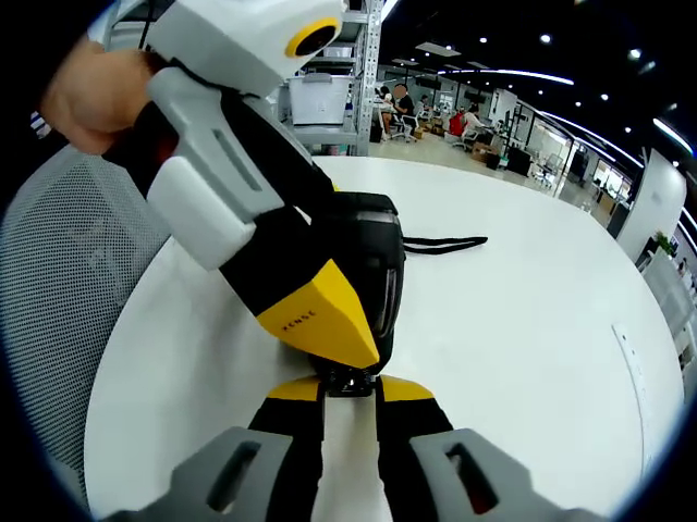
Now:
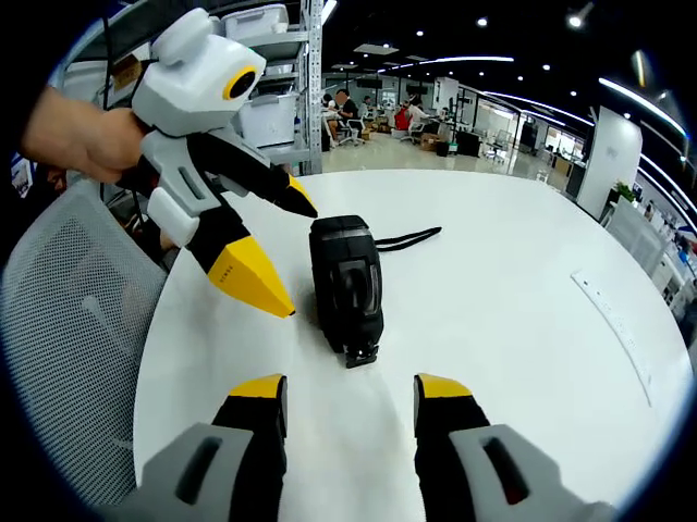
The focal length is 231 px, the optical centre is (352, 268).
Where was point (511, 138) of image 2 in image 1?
[561, 164]
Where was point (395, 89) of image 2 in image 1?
[454, 94]
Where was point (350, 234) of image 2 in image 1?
[370, 217]
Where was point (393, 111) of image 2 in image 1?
[449, 115]
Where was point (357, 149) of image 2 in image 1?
[408, 146]
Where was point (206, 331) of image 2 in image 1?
[187, 305]
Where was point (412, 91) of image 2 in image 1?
[470, 98]
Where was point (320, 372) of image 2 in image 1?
hidden
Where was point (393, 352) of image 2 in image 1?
hidden
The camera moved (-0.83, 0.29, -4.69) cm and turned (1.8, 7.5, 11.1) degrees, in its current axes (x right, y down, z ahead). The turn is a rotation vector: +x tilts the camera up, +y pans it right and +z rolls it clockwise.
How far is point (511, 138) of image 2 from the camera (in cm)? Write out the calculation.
Same point in image 1: (561, 164)
Lens distortion: too large to triangulate
Depth by eye ≈ 409.8 cm
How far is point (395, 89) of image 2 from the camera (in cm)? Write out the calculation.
Same point in image 1: (454, 94)
Lens distortion: too large to triangulate
Depth by eye ≈ 453.6 cm
